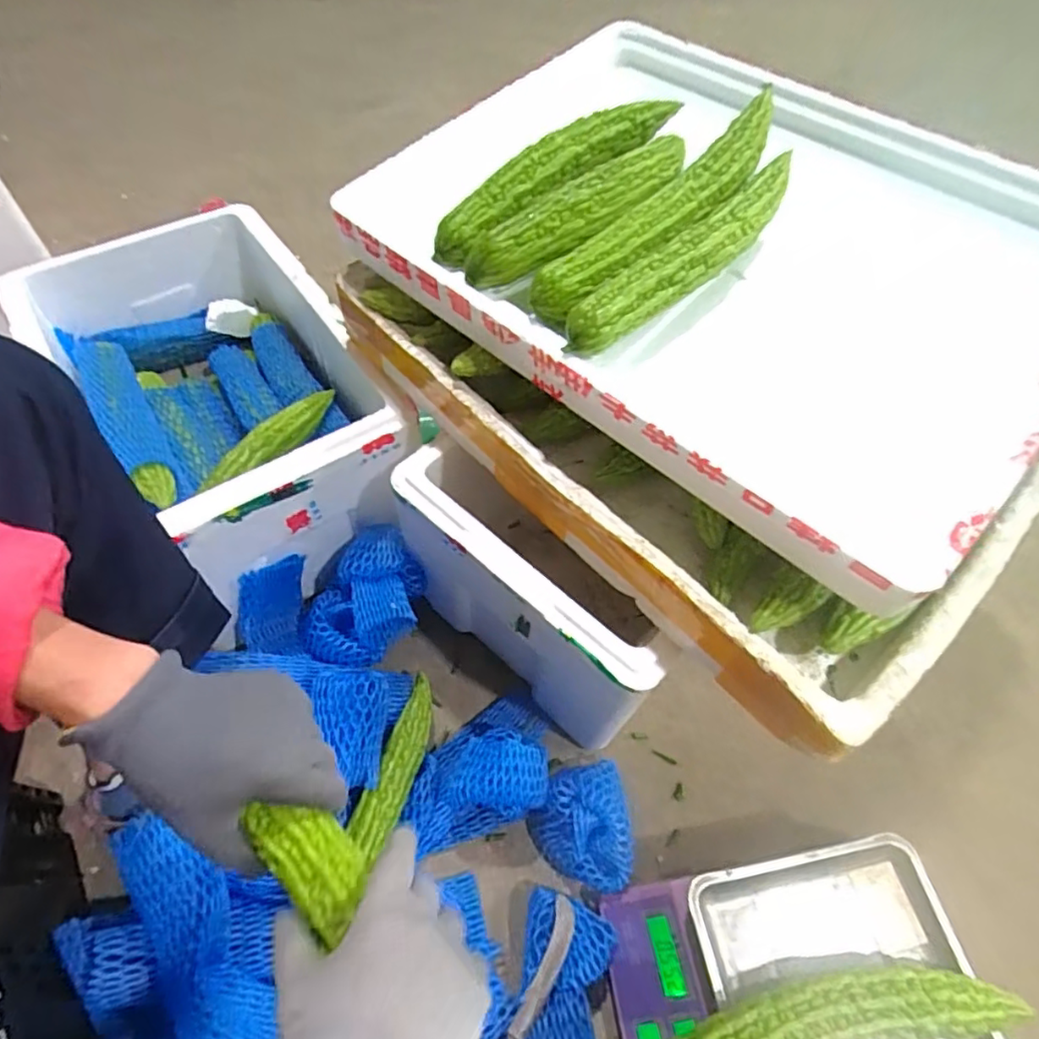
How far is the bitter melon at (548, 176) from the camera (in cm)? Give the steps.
Endpoints: (435, 259), (673, 100)
Real size ≈ 25.6 cm
Apparent size = √((673 - 435)² + (259 - 100)²) = 286 px
Focal length ≈ 600 px
Distance = focal length × real size / apparent size = 600 × 25.6 / 286 = 53.7 cm
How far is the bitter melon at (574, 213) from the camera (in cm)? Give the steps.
Endpoints: (466, 282), (685, 147)
Real size ≈ 21.6 cm
Apparent size = √((685 - 466)² + (282 - 147)²) = 257 px
Distance = focal length × real size / apparent size = 600 × 21.6 / 257 = 50.4 cm
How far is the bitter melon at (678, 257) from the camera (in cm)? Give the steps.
Endpoints: (567, 349), (788, 186)
Real size ≈ 21.7 cm
Apparent size = √((788 - 567)² + (349 - 186)²) = 275 px
Distance = focal length × real size / apparent size = 600 × 21.7 / 275 = 47.3 cm
